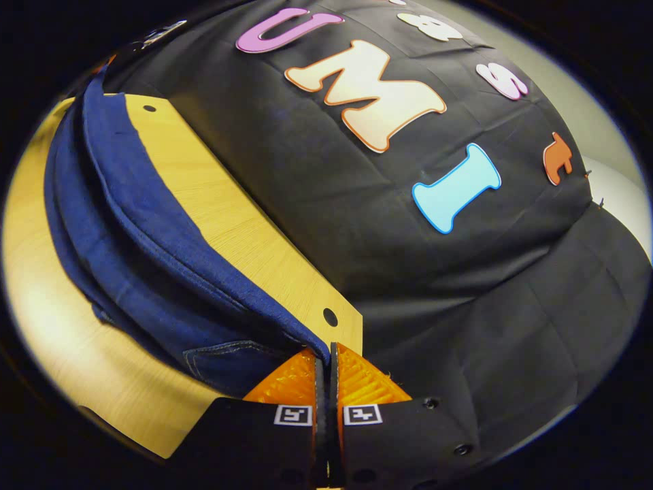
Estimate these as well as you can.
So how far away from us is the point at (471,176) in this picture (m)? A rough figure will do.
Close to 0.48 m.
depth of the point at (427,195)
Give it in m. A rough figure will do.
I'd say 0.50 m.
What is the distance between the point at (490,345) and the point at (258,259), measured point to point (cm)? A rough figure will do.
Roughly 76 cm in a straight line.
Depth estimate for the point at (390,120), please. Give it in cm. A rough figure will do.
I'd say 43 cm.
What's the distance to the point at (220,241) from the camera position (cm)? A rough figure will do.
Estimated at 38 cm.
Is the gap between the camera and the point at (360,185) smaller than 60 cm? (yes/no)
yes
